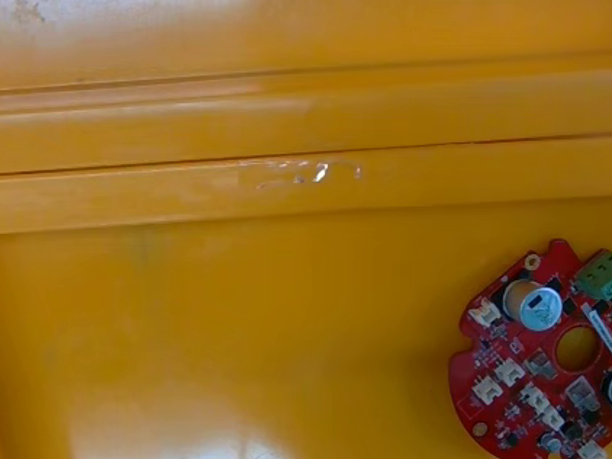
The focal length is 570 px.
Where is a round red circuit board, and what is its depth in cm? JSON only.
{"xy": [511, 391], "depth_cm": 22.3}
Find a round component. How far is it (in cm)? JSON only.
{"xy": [534, 307], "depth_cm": 19.9}
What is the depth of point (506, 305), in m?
0.209
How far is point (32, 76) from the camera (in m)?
0.196
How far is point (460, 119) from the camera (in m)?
0.139
